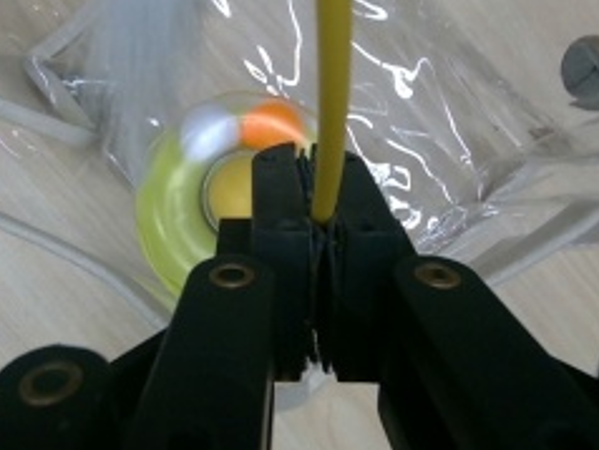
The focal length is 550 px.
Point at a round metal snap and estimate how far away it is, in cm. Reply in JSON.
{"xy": [595, 69], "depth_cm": 34.7}
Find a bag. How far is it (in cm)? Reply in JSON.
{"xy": [441, 81], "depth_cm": 33.4}
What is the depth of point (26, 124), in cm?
30.4
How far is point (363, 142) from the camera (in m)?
0.326
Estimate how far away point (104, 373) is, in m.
0.058
